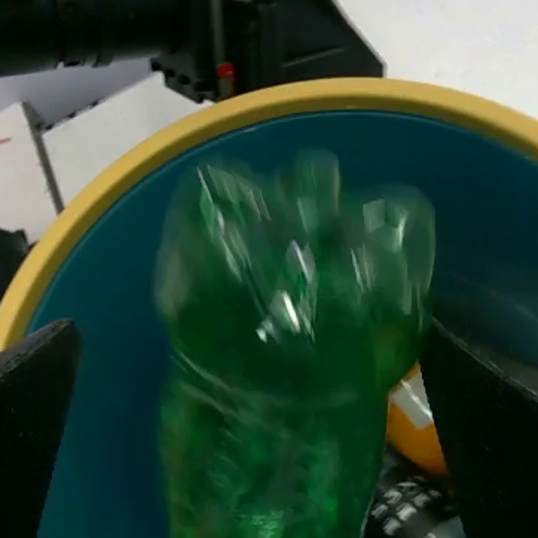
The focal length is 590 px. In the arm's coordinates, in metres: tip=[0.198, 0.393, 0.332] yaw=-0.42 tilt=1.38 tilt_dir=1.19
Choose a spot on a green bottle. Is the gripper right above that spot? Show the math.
Green bottle: at (287, 326)
Where the gripper would land: (248, 315)
Error right in the image: about 0.011 m
Error up in the image: about -0.007 m
Image right, in the arm's axes = (cos(yaw), sin(yaw)) = (cos(-0.42), sin(-0.42)) = (0.913, -0.408)
Image up, in the arm's axes = (-sin(yaw), cos(yaw)) = (0.408, 0.913)
Move = error right * image right + error up * image up = 0.011 * (0.913, -0.408) + (-0.007) * (0.408, 0.913) = (0.007, -0.011) m
Goal = tip + move = (0.198, 0.393) + (0.007, -0.011) = (0.205, 0.382) m
Length of the move = sqrt(0.007^2 + (-0.011)^2) = 0.013 m
Lined up (within 0.02 m)? 0.013 < 0.02, so yes
